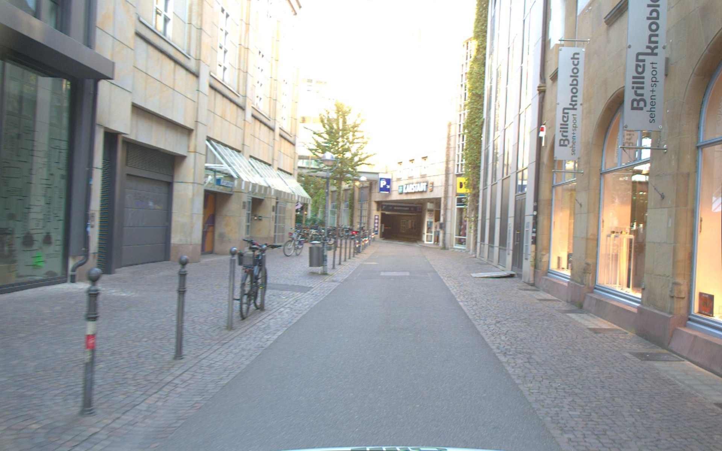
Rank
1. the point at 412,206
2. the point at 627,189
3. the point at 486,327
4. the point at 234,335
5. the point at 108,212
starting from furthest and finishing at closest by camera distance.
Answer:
the point at 412,206 → the point at 108,212 → the point at 627,189 → the point at 486,327 → the point at 234,335

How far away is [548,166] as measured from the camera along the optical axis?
15.5 m

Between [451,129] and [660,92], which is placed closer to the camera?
[660,92]

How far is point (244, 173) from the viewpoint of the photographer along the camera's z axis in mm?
21154

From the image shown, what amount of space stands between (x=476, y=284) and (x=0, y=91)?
11.3m

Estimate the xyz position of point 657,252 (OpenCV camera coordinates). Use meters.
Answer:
(4.03, 0.41, 8.44)

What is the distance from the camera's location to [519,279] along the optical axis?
57.4ft

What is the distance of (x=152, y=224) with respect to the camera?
683 inches

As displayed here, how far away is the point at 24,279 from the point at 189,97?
26.5 feet

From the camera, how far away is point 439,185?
1592 inches

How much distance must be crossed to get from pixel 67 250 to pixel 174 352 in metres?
6.27

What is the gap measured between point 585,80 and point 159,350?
942 cm

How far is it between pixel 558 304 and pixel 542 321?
97.4 inches

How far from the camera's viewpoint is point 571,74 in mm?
12130

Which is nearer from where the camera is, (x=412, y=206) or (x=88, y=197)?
(x=88, y=197)

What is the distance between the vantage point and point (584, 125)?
12279mm

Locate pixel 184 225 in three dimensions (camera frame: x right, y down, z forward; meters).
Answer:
(-5.56, 0.11, 18.51)

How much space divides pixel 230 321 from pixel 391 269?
40.7ft

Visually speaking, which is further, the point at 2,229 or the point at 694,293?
the point at 2,229

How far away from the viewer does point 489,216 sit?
2532cm

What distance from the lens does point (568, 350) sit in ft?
24.9

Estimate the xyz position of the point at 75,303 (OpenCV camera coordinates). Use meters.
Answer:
(-4.65, 1.24, 9.66)

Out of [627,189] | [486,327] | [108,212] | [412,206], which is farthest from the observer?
[412,206]
